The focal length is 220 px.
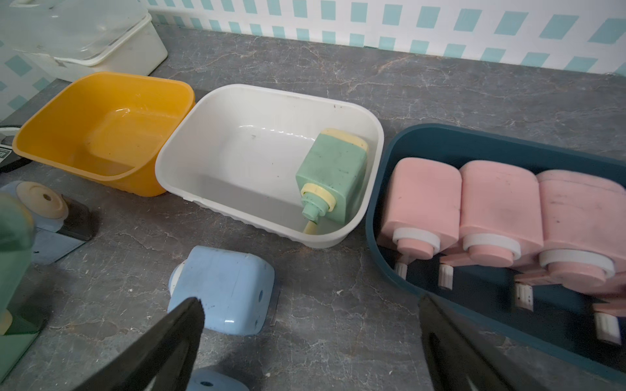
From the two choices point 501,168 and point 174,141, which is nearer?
point 501,168

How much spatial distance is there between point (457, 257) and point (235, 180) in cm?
27.1

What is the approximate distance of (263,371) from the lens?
0.667ft

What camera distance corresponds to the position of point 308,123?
11.95 inches

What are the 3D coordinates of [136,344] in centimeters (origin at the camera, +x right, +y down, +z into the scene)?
(-5.5, 4.6, 7.0)

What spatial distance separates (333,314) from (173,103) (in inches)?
15.31

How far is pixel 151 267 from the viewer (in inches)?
10.38

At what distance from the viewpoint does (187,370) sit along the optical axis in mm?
88

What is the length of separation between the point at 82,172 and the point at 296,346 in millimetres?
307

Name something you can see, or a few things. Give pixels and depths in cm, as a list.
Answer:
- blue sharpener (223, 295): 16.3 cm

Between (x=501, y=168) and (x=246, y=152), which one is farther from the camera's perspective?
(x=246, y=152)

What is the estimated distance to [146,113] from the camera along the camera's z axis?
400mm

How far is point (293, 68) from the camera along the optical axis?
41.7cm

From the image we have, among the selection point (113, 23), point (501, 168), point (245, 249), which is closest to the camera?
point (501, 168)

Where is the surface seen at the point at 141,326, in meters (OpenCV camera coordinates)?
(-0.179, 0.137, 0.234)

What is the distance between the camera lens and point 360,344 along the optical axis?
20.5 centimetres

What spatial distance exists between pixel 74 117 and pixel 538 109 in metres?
0.719

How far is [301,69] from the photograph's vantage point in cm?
41.3
